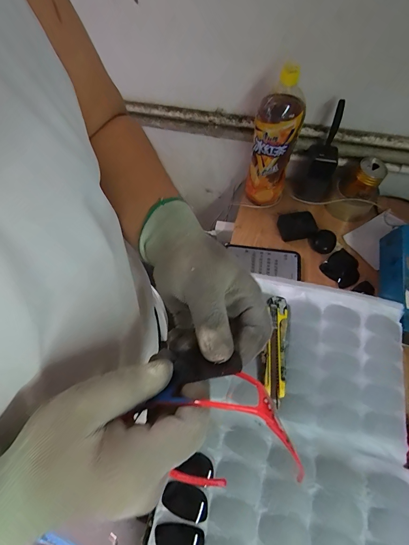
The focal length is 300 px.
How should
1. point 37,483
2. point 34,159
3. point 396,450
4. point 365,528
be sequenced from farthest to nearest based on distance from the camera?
point 396,450 → point 365,528 → point 34,159 → point 37,483

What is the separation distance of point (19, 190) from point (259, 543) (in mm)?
422

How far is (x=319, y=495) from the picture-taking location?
0.35 metres

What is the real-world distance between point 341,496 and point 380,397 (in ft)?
0.44

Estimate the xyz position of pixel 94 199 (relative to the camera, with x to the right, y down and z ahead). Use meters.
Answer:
(-0.088, -0.059, 0.244)

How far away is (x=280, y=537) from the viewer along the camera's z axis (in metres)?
0.34

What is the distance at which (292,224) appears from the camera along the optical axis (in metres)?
0.69

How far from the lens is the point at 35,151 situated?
0.19 meters

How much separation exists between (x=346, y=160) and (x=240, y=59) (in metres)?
0.31

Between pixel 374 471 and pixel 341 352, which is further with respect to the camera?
pixel 341 352

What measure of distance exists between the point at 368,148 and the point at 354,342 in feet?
1.39

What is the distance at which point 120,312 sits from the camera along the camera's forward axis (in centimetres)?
28.9

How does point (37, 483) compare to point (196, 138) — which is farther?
point (196, 138)

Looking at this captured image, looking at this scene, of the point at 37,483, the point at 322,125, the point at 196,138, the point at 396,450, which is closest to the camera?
the point at 37,483

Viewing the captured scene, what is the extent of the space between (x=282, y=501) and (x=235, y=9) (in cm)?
75.9

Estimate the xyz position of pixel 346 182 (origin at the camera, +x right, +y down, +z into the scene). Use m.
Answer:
(0.317, -0.201, 0.680)

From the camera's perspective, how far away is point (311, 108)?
0.62 metres

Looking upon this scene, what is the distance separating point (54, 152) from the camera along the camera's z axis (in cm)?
20.6

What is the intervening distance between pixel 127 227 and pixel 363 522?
417 millimetres

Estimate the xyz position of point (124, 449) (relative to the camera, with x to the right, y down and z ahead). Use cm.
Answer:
(-4.3, 9.6, 16.6)

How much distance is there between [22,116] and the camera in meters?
0.19

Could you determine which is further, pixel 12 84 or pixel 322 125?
pixel 322 125

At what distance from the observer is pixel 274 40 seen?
0.49 metres
